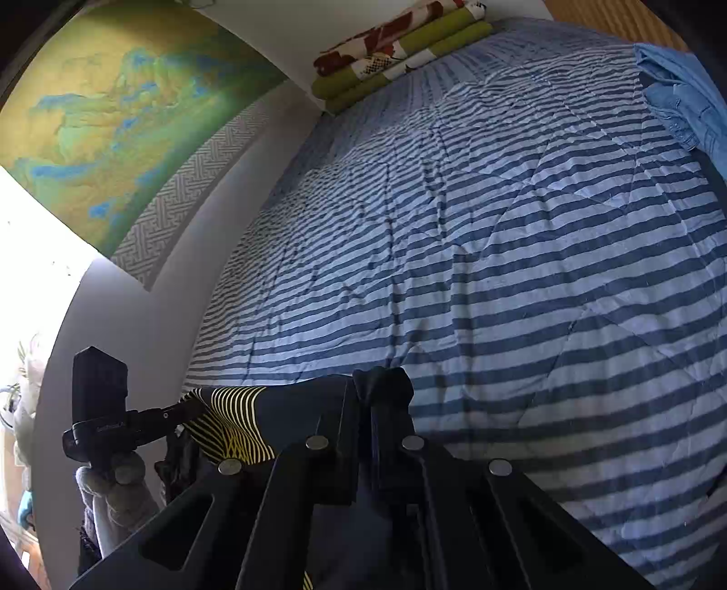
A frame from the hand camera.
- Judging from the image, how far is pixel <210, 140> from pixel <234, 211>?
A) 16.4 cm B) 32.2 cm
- B)
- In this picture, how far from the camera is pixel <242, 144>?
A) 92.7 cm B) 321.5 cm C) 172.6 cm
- A)
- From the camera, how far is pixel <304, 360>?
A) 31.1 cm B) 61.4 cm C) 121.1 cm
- A)
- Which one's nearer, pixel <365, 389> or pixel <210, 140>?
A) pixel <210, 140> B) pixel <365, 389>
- B)
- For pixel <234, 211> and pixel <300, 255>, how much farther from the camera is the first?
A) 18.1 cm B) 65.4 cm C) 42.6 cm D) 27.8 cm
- C)
